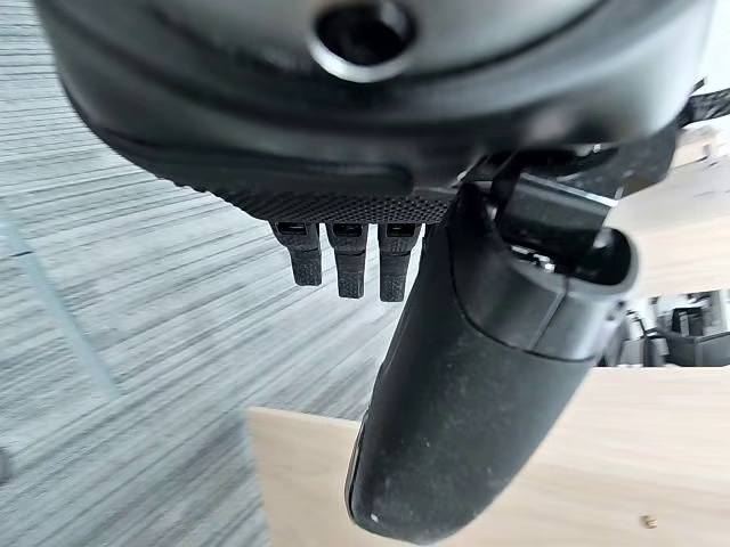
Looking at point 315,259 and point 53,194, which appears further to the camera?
point 53,194

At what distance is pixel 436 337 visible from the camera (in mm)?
64

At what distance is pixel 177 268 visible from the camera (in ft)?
2.105

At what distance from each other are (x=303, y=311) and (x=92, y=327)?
387 millimetres

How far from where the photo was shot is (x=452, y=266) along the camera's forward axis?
0.062m

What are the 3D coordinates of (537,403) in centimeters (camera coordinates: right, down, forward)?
(2.8, 2.1, 6.2)

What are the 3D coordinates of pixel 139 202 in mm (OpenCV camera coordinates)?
(-423, -149, 612)

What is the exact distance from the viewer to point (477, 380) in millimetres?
62

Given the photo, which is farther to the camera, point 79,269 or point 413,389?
point 79,269

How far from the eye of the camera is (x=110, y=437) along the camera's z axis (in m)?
0.541

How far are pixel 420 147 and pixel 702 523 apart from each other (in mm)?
300

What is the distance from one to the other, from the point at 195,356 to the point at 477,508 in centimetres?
67.7

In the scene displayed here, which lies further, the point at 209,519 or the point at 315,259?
the point at 209,519

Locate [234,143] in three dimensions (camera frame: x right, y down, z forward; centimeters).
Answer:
(-2.2, -2.1, 5.1)

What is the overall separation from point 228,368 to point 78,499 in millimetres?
275

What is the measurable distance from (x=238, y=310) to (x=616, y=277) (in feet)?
2.416

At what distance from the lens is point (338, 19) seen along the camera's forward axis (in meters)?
0.039

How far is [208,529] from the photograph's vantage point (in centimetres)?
62.2

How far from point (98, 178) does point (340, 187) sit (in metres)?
0.706

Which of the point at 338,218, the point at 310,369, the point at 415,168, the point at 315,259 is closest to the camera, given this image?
the point at 415,168

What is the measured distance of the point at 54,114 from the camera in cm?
54.3

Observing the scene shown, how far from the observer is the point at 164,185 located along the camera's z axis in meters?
0.645

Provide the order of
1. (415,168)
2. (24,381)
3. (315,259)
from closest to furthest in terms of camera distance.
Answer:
(415,168), (315,259), (24,381)
